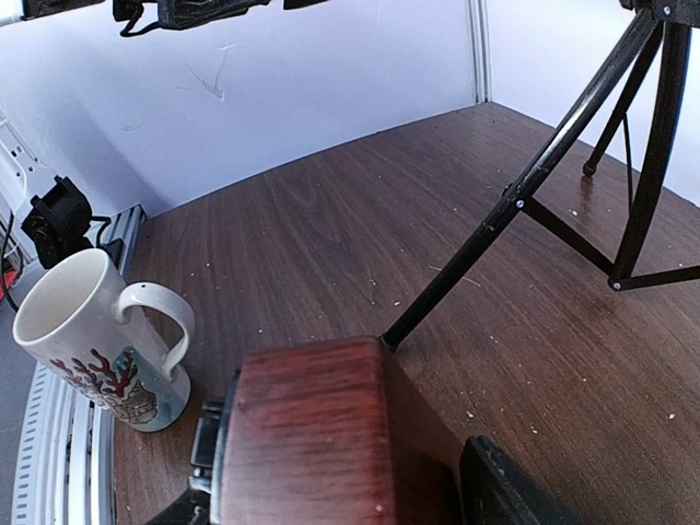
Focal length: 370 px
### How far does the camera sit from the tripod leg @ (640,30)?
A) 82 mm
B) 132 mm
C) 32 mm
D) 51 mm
B

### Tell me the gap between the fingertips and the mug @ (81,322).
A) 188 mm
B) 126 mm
A

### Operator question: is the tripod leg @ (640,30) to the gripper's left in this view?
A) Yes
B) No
B

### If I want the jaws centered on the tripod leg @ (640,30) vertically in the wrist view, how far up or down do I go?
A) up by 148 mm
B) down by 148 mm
A

